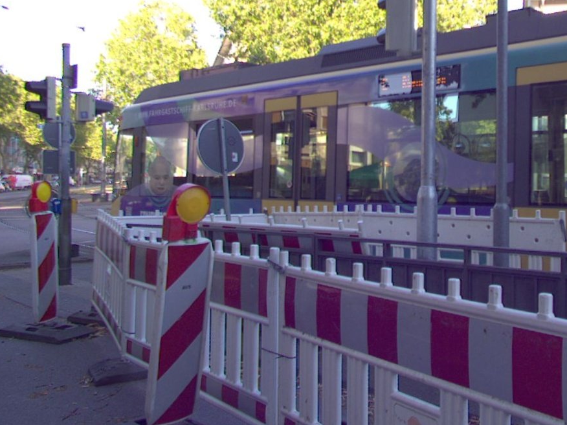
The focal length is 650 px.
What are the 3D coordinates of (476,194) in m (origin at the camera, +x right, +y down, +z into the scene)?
(2.12, -0.19, 6.87)

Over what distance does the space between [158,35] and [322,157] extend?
58.0 m

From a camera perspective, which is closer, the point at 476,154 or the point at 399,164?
the point at 476,154

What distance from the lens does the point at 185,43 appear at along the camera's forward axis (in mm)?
63442

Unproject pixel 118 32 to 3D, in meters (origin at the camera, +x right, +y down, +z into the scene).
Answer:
(-16.56, -18.05, 68.82)

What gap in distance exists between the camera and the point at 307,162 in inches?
351

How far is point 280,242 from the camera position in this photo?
18.8ft

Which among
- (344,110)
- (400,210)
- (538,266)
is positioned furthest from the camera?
(344,110)

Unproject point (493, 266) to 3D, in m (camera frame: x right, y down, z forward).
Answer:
(1.96, 0.50, 5.85)

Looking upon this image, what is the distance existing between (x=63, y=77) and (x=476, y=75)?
5.87 meters

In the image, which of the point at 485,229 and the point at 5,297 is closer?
the point at 485,229

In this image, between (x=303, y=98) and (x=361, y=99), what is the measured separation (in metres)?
1.11

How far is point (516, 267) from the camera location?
18.7 feet

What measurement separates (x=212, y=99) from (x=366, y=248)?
20.4 ft

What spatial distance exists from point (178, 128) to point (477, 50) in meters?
5.96

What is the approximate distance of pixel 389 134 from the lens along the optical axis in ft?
25.6

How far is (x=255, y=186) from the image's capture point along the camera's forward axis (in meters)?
10.2

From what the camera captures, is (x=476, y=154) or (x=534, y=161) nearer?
(x=476, y=154)

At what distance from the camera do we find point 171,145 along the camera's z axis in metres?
11.6

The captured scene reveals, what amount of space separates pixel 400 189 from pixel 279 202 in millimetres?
2211

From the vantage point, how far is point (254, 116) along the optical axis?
9.88 meters

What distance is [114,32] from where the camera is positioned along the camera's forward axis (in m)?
68.7

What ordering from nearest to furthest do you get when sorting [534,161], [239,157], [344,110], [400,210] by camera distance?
1. [400,210]
2. [239,157]
3. [344,110]
4. [534,161]
